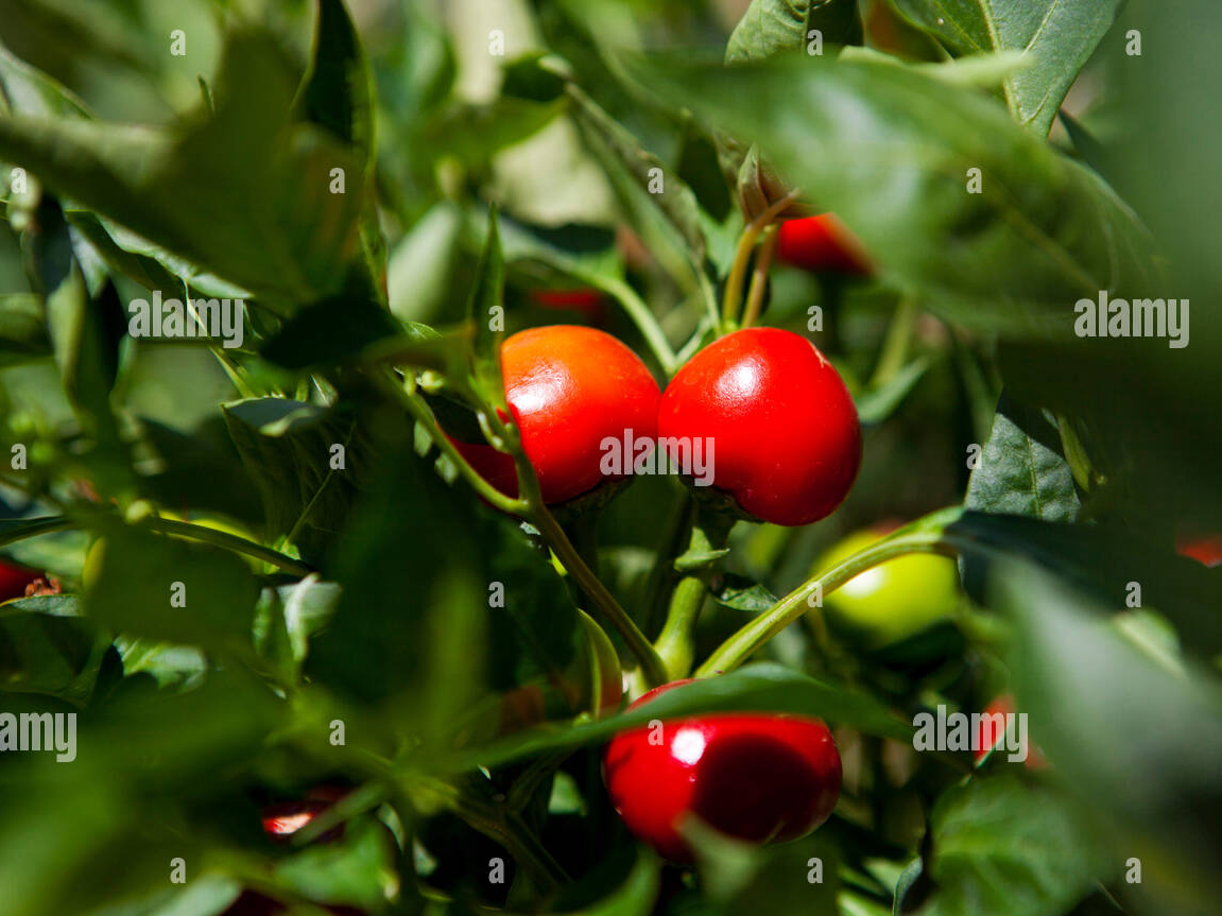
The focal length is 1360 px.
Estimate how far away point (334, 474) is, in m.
0.16
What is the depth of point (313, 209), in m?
0.13
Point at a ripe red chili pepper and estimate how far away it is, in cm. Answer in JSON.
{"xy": [724, 777], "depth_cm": 15.2}
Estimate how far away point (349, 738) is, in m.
0.13
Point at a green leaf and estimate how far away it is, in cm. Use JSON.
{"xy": [925, 185], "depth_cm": 12.3}
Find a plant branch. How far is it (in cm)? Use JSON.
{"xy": [227, 542], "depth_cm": 15.8}
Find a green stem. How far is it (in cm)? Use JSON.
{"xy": [826, 584], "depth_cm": 16.2}
